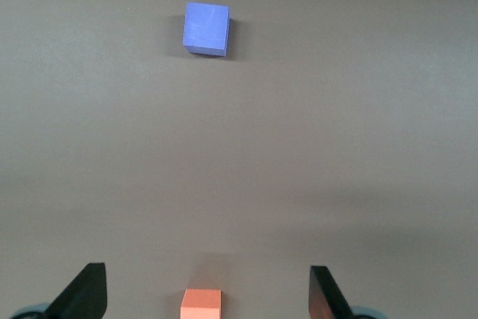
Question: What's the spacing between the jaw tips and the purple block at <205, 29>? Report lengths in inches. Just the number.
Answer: 15.3

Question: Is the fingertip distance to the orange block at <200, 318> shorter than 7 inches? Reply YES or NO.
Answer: NO

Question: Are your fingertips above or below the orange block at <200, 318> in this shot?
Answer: above

